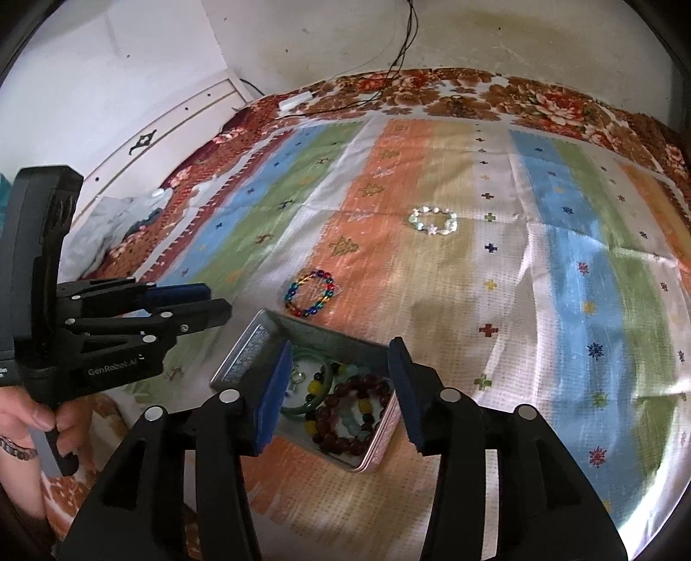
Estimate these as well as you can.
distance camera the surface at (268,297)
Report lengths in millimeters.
324

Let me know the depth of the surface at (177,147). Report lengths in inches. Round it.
32

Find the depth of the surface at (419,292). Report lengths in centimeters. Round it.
28

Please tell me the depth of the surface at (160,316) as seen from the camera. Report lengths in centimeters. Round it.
12

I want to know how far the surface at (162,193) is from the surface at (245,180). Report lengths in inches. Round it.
13

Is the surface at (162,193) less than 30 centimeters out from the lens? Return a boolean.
False

